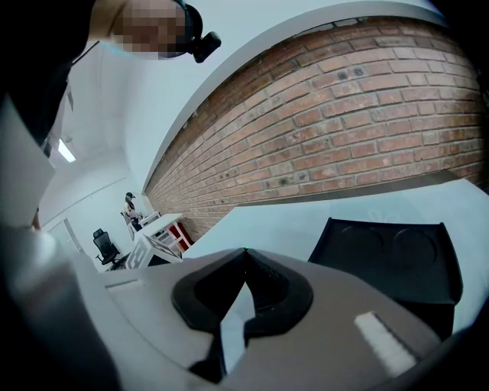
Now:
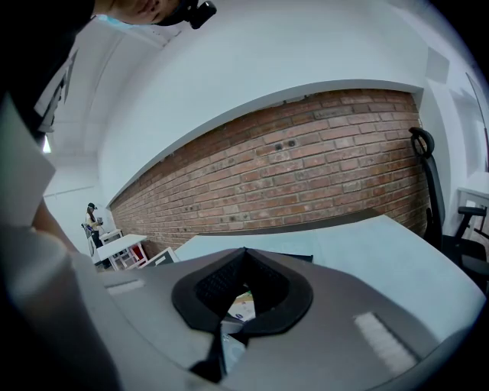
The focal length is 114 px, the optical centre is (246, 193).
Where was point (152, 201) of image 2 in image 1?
[182, 176]
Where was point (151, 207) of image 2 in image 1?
[182, 182]
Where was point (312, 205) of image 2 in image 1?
[391, 159]
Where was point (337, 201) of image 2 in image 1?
[417, 155]
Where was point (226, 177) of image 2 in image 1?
[271, 124]
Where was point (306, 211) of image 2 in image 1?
[384, 166]
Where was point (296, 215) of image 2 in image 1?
[373, 172]
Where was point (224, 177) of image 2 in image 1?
[268, 125]
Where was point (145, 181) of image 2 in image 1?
[171, 156]
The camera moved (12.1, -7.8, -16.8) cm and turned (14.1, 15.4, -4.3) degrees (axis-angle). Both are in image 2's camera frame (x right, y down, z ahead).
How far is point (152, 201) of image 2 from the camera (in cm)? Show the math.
Same point in image 1: (182, 176)
Lens distortion: too large to triangulate
Depth by eye ≈ 105.4 cm
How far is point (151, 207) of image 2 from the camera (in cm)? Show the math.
Same point in image 1: (182, 182)
Lens distortion: too large to triangulate
Depth by eye ≈ 108.0 cm
